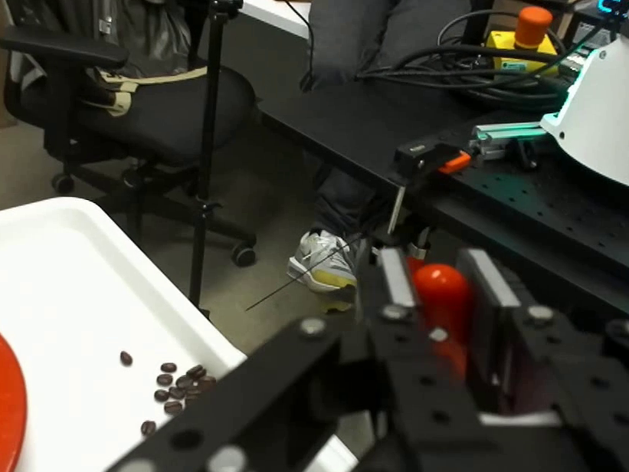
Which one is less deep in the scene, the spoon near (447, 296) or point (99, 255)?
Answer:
the spoon near (447, 296)
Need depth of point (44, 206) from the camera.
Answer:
46.8 cm
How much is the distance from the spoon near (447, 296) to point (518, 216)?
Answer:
33.8 cm
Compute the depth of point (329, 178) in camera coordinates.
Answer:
122.4 cm
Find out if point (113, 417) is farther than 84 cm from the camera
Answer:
no
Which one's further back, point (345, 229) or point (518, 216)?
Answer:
point (345, 229)
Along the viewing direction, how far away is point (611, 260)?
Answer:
42.3 cm
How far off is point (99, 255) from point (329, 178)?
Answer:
79.9 cm
